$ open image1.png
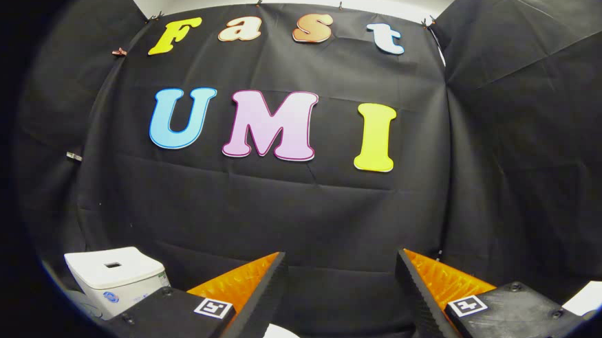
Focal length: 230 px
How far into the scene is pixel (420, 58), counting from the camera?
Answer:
100.6 cm
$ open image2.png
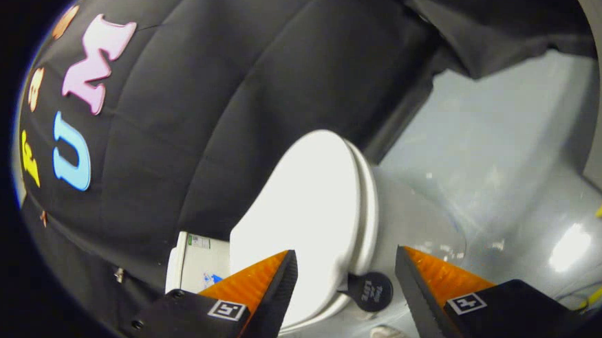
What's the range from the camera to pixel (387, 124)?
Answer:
82.2 cm
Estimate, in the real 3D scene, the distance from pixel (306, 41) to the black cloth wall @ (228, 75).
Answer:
26.4 cm
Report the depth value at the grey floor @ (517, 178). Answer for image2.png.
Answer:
38.8 cm
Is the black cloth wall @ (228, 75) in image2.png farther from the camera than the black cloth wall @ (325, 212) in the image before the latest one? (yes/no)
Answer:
no
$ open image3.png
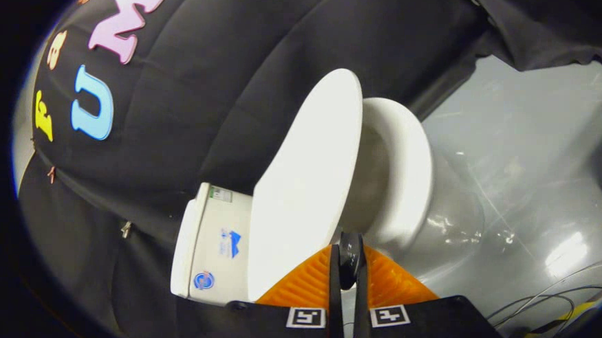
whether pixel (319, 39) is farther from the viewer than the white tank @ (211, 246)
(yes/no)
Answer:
yes
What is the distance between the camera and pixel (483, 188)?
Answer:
49.5 cm
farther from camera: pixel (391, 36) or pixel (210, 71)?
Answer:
pixel (210, 71)
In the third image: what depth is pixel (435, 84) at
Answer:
68.2 cm
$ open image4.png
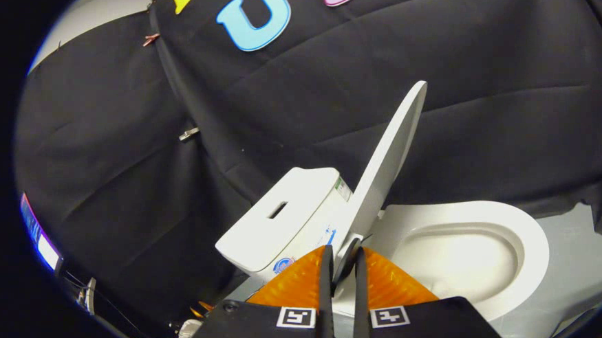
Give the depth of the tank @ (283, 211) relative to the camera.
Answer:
55.9 cm
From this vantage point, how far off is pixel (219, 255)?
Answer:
131.3 cm
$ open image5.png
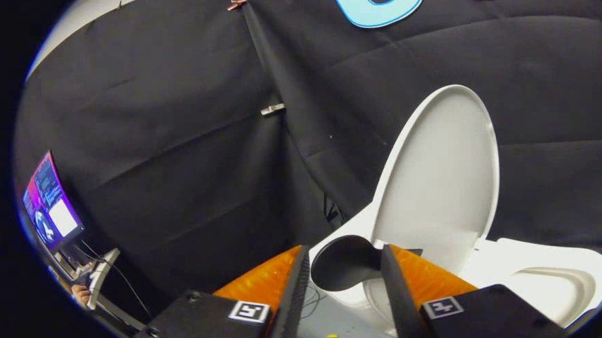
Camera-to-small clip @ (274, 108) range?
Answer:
127.9 cm
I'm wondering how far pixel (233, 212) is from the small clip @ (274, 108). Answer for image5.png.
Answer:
70.5 cm
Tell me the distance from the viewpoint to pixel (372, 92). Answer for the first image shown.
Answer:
95.3 cm
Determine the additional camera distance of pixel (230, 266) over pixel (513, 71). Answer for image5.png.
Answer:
79.3 cm
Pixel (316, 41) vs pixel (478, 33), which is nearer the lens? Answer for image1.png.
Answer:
pixel (478, 33)
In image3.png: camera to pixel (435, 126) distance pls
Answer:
70.7 cm
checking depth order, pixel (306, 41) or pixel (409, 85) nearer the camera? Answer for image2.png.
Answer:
pixel (306, 41)
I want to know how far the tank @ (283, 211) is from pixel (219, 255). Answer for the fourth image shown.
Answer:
104.7 cm
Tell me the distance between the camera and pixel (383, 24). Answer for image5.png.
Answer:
56.7 cm
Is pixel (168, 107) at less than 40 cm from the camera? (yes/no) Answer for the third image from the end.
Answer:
no
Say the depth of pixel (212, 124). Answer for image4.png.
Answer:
128.1 cm
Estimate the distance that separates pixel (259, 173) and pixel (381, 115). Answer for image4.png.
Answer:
89.6 cm
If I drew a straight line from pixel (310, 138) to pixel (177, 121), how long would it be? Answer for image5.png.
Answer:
73.7 cm
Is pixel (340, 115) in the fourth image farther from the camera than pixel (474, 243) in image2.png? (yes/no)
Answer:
yes
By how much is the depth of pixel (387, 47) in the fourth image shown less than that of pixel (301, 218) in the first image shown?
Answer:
29.9 cm
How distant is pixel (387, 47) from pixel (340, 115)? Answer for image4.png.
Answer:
33.5 cm
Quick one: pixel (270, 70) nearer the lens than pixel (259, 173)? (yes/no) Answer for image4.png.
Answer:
yes
